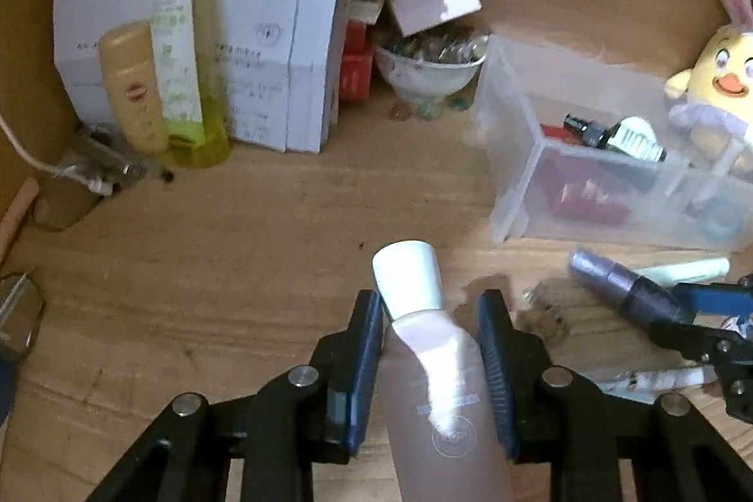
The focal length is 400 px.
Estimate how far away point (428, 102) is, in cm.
34.0
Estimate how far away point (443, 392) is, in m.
0.098
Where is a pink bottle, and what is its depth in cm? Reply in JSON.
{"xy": [448, 456], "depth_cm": 9.2}
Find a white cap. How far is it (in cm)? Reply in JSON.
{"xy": [405, 267], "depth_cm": 11.9}
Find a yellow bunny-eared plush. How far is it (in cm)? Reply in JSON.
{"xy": [744, 72], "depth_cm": 32.0}
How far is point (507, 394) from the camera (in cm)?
7.6
